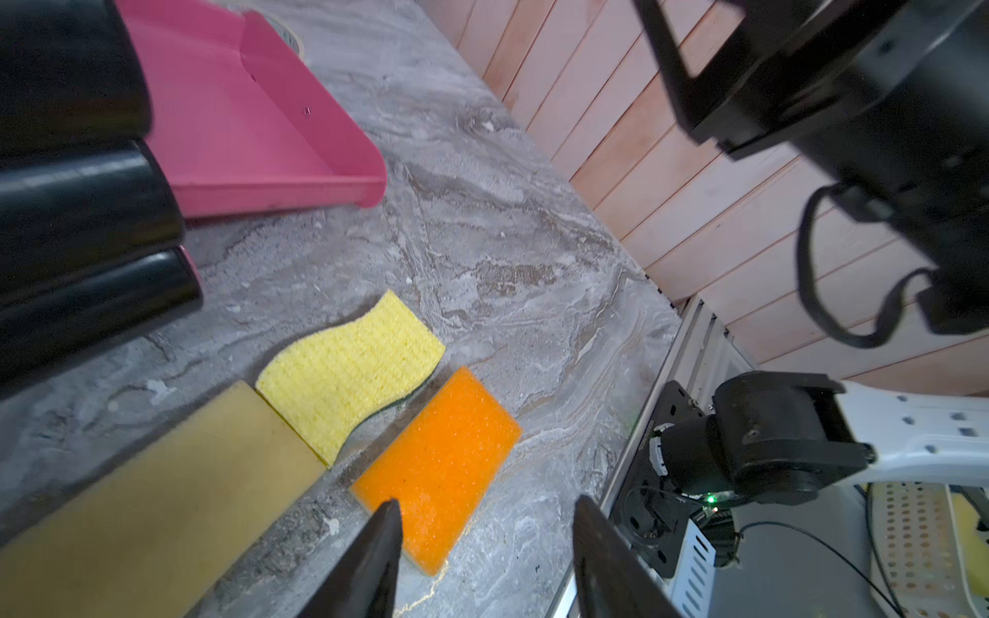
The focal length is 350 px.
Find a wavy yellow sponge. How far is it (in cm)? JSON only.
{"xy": [348, 369], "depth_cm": 22.7}
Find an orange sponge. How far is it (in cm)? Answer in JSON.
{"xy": [439, 460], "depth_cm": 23.3}
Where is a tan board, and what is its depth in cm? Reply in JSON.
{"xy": [150, 481], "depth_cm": 16.4}
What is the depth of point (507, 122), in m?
0.516
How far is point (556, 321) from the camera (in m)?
0.374
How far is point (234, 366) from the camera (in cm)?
21.8
